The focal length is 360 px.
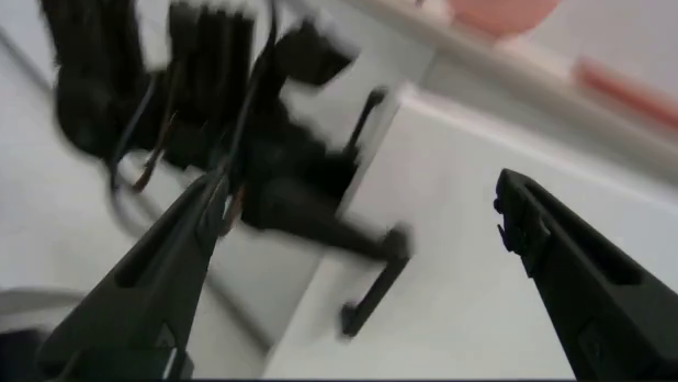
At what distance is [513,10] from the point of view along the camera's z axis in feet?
1.293

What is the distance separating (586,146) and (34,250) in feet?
3.552

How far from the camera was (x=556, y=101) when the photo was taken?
0.330 metres

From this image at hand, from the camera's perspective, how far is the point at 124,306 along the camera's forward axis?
6.9cm

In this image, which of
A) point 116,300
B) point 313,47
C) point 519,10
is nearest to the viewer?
point 116,300

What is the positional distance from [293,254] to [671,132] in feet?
1.776

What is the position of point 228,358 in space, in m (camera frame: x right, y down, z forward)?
(-0.239, 0.363, 0.775)

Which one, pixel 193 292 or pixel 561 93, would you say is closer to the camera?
pixel 193 292

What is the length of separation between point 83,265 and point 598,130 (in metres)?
1.012

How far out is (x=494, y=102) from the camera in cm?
36.7

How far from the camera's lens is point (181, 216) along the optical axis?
95 millimetres

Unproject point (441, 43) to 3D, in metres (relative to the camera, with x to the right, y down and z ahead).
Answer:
(0.111, -0.160, 0.385)

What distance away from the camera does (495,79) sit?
1.181 feet

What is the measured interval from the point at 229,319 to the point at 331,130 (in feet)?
1.846

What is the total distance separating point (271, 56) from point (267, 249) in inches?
20.94

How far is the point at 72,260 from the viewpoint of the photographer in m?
0.844

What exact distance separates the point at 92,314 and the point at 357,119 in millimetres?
439

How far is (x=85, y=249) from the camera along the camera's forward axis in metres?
0.869

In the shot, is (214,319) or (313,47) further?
(214,319)

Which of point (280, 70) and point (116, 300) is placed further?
point (280, 70)

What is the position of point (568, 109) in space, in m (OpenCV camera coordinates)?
(0.211, -0.075, 0.326)

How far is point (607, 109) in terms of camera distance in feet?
1.005

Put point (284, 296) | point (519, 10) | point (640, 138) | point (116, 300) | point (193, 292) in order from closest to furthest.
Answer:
point (116, 300) → point (193, 292) → point (640, 138) → point (519, 10) → point (284, 296)
